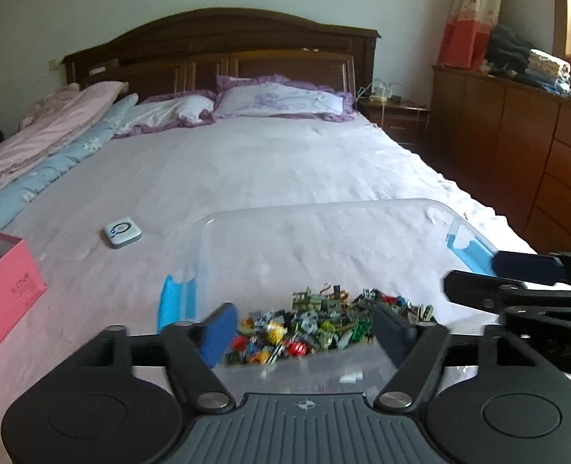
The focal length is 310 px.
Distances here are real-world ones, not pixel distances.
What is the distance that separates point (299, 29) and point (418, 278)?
1797 millimetres

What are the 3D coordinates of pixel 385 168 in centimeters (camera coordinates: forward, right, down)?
(84.6, 28.4, -18.3)

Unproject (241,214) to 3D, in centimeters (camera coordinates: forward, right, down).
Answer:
(30.4, -4.3, -1.7)

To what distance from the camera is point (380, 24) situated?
1655 mm

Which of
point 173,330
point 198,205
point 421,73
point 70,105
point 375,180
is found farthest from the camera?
point 421,73

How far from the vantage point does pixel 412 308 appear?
1.122ft

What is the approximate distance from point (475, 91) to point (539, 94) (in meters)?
0.526

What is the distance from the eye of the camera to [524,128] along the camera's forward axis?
111.1 cm

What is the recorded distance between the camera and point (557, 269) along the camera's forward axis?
0.428 feet

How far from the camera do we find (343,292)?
0.363m

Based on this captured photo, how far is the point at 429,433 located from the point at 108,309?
425mm

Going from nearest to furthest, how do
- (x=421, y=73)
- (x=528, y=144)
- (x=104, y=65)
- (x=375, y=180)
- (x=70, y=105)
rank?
(x=375, y=180), (x=528, y=144), (x=70, y=105), (x=104, y=65), (x=421, y=73)

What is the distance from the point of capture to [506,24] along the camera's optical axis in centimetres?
127.7

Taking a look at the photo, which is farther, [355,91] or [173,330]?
[355,91]

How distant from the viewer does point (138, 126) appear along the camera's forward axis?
1355mm

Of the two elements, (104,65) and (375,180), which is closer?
(375,180)

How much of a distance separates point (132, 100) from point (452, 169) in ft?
6.542

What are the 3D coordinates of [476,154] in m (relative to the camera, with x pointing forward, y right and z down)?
(1.516, 1.099, -0.454)

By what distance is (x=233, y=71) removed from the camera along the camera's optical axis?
5.459 ft

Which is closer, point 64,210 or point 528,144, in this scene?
point 64,210

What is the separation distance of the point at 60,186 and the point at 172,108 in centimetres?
80.0

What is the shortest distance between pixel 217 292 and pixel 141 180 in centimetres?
53.3

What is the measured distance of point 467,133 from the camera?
1.573 metres
